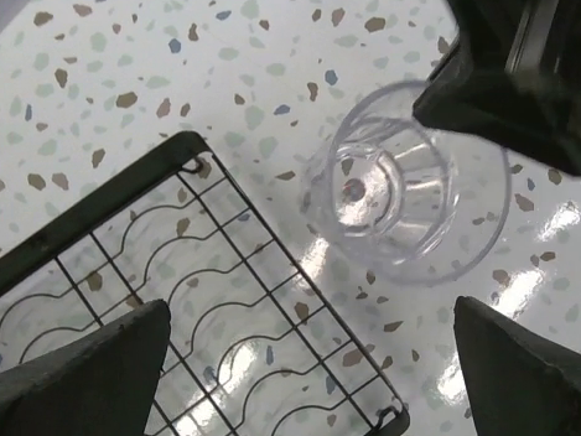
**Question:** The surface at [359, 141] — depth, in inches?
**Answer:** 17.6 inches.

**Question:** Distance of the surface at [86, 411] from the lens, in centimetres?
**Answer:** 10.1 centimetres.

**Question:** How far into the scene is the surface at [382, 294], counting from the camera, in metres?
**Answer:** 0.419 metres.

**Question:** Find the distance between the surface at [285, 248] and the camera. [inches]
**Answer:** 16.3 inches.

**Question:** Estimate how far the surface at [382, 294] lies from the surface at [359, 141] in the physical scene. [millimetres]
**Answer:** 142 millimetres.

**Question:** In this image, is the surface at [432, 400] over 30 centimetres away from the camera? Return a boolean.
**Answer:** True

